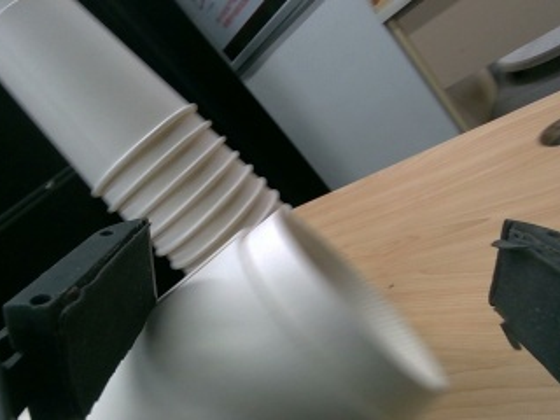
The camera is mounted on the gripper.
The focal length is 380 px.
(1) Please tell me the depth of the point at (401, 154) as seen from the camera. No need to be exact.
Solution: 176 cm
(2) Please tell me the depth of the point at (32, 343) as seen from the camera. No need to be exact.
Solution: 6 cm
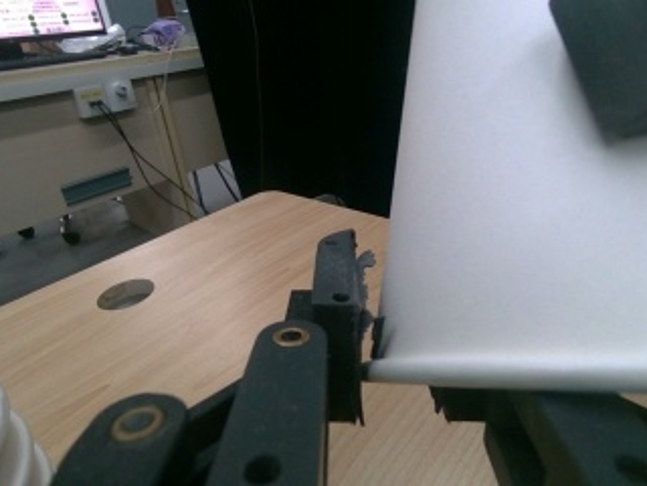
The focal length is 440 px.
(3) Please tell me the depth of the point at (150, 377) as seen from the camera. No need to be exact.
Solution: 30 cm
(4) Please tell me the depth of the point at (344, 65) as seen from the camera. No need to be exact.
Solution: 123 cm
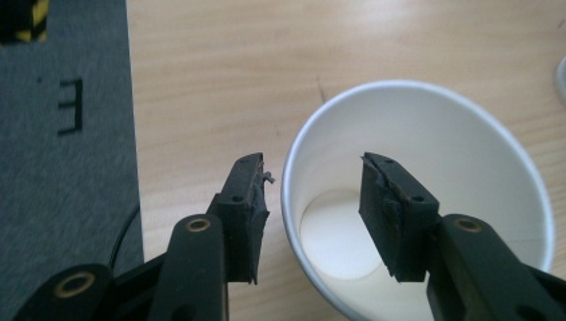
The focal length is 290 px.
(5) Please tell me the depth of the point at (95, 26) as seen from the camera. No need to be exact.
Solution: 101 cm
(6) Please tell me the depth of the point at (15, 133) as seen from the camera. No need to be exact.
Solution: 86 cm
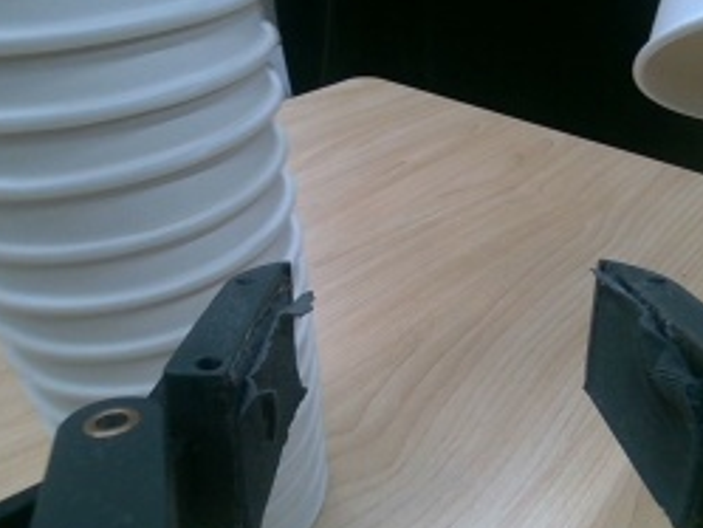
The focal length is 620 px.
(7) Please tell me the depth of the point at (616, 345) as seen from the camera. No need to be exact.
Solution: 9 cm
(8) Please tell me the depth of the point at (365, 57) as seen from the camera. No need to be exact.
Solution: 145 cm
